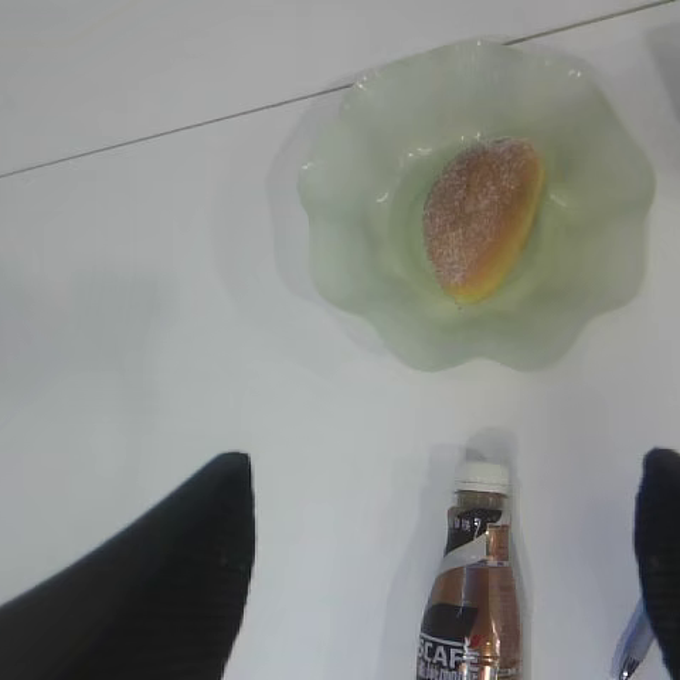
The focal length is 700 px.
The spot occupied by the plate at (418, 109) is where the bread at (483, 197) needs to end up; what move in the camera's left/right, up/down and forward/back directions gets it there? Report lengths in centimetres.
4.0 to the left, 6.7 up, 5.2 forward
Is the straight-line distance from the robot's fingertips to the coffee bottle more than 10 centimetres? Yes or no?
Yes.
